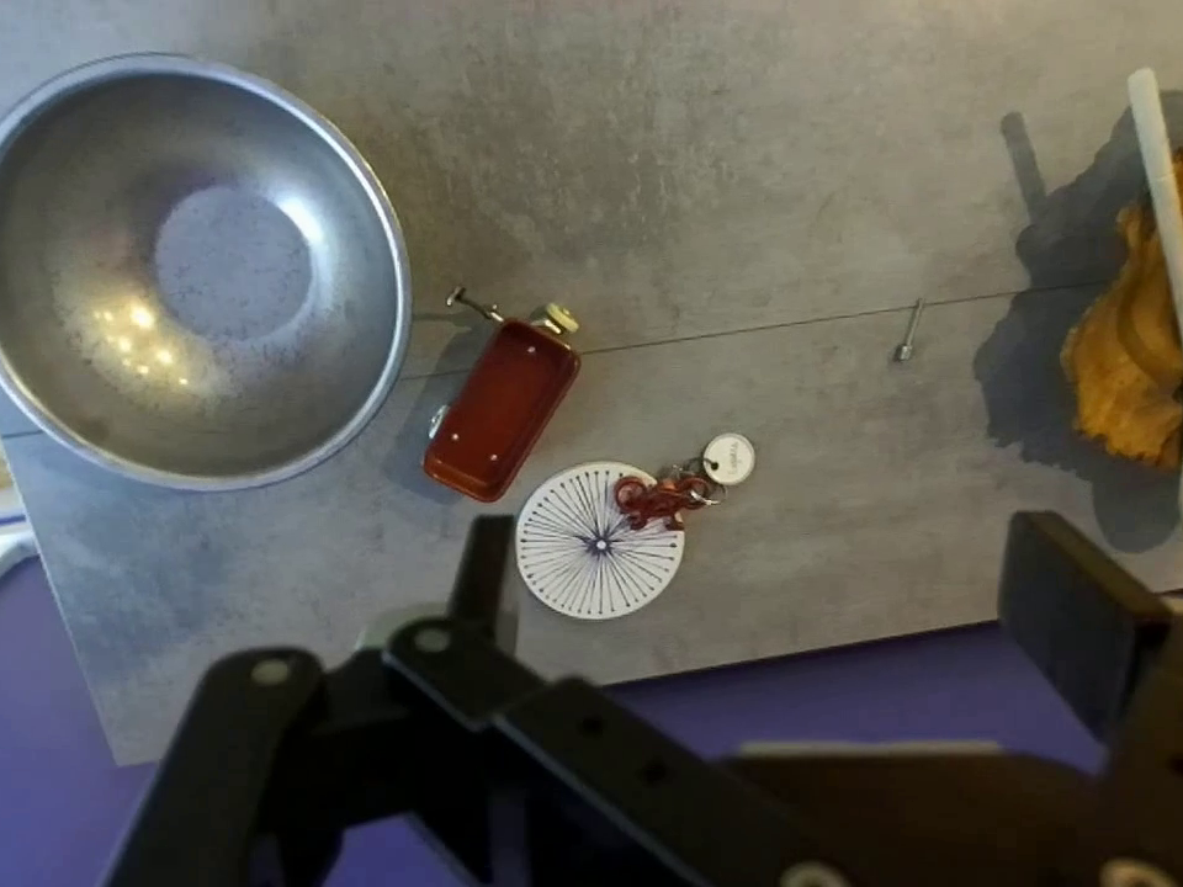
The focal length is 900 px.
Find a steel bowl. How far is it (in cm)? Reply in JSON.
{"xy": [233, 266], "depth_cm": 48.9}
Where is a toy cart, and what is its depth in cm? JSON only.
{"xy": [502, 410], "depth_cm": 49.9}
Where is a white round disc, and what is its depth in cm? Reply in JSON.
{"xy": [583, 574], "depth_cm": 56.3}
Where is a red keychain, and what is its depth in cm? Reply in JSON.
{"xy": [656, 500], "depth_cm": 54.2}
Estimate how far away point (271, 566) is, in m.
0.547
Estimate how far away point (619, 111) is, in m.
0.484
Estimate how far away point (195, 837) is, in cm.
8.3
